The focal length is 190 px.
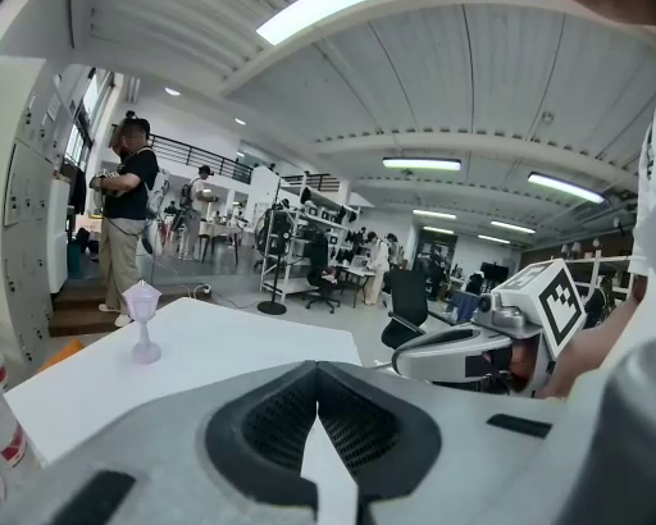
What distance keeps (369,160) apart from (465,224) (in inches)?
121.05

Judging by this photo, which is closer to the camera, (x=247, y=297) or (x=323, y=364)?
(x=323, y=364)

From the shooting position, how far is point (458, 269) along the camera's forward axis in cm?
452.5

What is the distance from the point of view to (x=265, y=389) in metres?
0.07

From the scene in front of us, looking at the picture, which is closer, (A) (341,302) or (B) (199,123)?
(A) (341,302)

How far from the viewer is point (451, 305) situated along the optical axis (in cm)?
374.0

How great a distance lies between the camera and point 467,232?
4491mm

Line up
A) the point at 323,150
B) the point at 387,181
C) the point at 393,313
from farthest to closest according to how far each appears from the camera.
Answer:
the point at 387,181 → the point at 323,150 → the point at 393,313

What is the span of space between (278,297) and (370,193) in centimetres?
357.4

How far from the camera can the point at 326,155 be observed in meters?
3.80

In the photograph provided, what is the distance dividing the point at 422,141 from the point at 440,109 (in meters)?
0.62

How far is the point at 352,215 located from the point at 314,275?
1.87m

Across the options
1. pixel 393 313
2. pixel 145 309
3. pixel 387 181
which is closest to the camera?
pixel 145 309

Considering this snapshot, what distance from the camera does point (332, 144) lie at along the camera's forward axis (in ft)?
10.66

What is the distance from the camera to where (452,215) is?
447.7 centimetres

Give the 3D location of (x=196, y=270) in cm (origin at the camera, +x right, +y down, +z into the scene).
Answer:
(-211.9, 12.9, 273.5)

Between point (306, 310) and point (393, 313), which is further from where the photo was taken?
point (306, 310)

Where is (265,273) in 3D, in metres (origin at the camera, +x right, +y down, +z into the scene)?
(-1.062, 0.186, 3.200)

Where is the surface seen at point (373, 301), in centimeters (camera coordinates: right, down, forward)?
(93.7, 79.9, 388.6)

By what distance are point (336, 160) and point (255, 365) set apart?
4.29 metres

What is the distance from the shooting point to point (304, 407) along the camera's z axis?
0.273 ft

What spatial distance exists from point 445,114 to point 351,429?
296.0 cm

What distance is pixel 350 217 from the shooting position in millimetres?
4290
